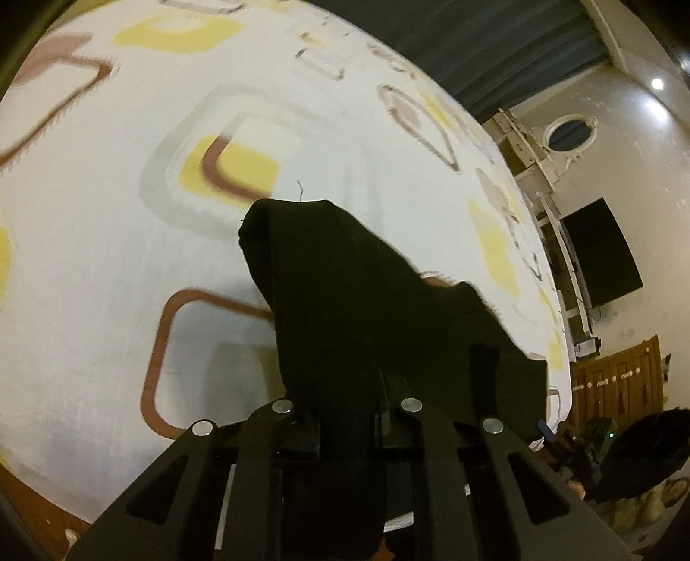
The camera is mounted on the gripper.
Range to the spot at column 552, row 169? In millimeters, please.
About 1842 millimeters from the camera.
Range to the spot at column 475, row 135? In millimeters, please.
About 995 millimeters from the camera.
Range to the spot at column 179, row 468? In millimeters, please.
About 49 millimeters from the camera.
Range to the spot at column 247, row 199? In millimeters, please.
About 203 millimeters from the camera.
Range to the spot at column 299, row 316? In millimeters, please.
About 104 millimeters from the camera.
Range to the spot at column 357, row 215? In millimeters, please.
About 276 millimeters from the camera.
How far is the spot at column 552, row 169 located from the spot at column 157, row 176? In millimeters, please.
~2965 millimeters
